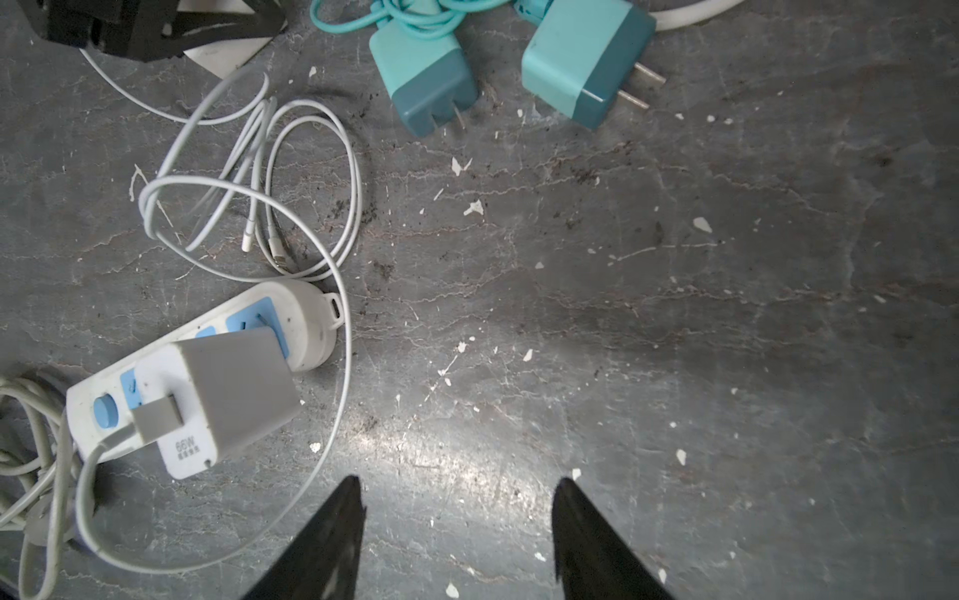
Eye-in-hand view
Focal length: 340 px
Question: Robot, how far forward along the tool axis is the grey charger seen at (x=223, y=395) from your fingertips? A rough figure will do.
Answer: 5 centimeters

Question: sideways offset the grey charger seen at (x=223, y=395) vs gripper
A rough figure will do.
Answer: 10 centimeters left

